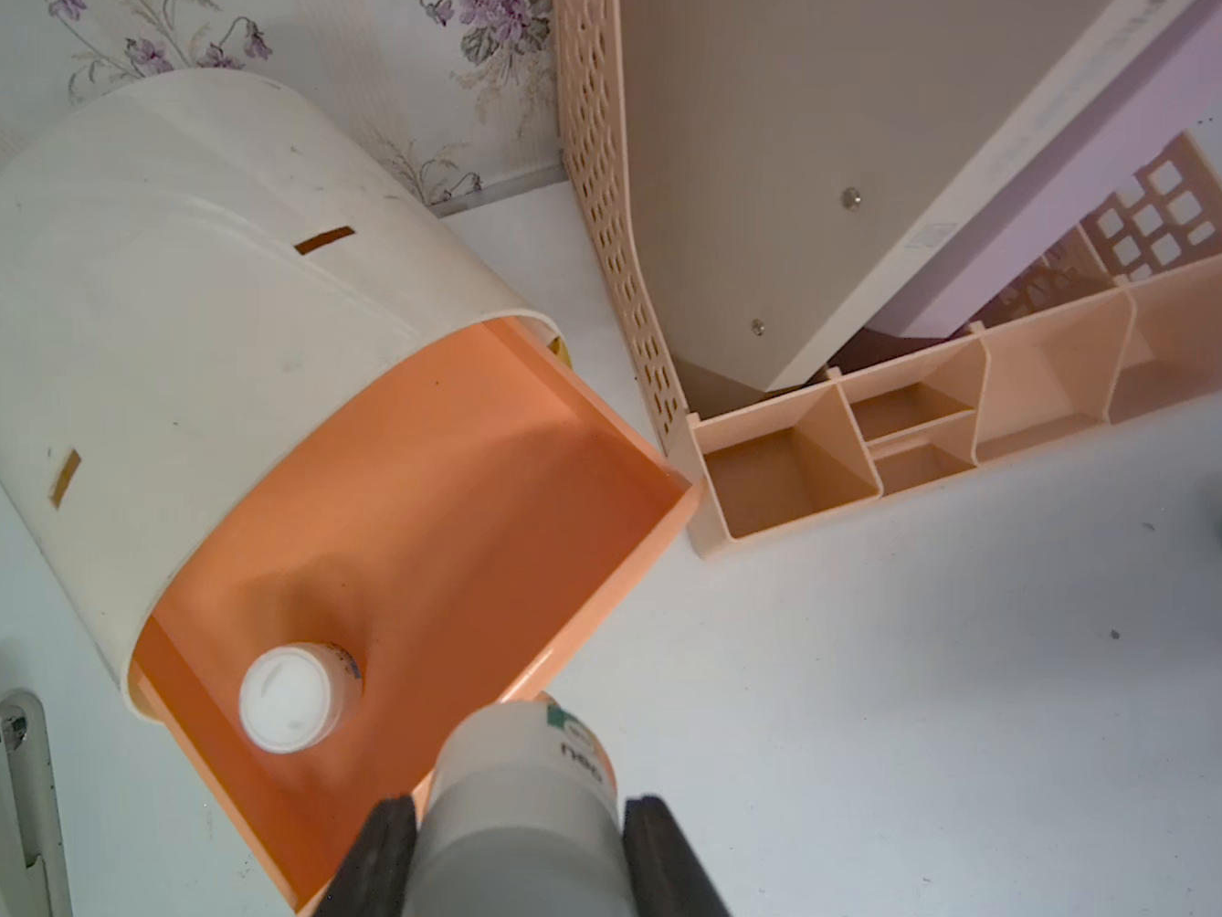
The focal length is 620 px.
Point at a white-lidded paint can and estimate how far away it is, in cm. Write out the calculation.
Location: (515, 895)
Opposite edges: (411, 866), (627, 866)
Apparent size = 627 - 411 = 216 px
Physical size: about 2.6 cm
Depth = focal length * physical size / apparent size = 620 * 2.6 / 216 = 7.5 cm
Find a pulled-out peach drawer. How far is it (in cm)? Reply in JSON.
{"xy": [480, 507], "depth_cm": 25.0}
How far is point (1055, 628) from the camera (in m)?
0.381
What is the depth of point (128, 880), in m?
0.402
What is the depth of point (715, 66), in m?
0.298
